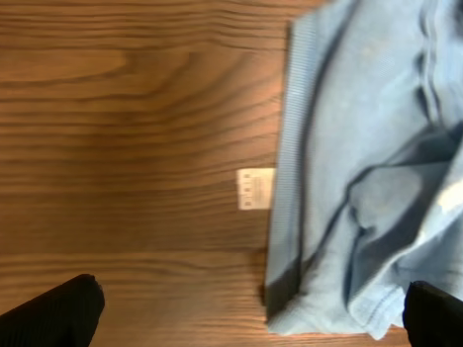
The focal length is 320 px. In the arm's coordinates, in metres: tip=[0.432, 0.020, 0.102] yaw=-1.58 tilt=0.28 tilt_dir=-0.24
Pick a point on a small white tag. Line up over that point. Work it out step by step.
Small white tag: pixel (254, 188)
Spot straight below the gripper: (240, 199)
Offset right in the image ≈ 0.009 m
Offset up in the image ≈ 0.007 m
Image right, in the arm's axes = (cos(yaw), sin(yaw)) = (cos(-1.58), sin(-1.58)) = (-0.009, -1.000)
Image up, in the arm's axes = (-sin(yaw), cos(yaw)) = (1.000, -0.009)
Move = offset right × image right + offset up × image up = 0.009 × (-0.009, -1.000) + 0.007 × (1.000, -0.009) = (0.007, -0.009) m
New position = tip + move = (0.432, 0.020) + (0.007, -0.009) = (0.439, 0.011) m
Length of the move = √(0.007² + (-0.009)²) = 0.011 m
Lined up before moving (within 0.02 m)? 0.011 < 0.02, so yes
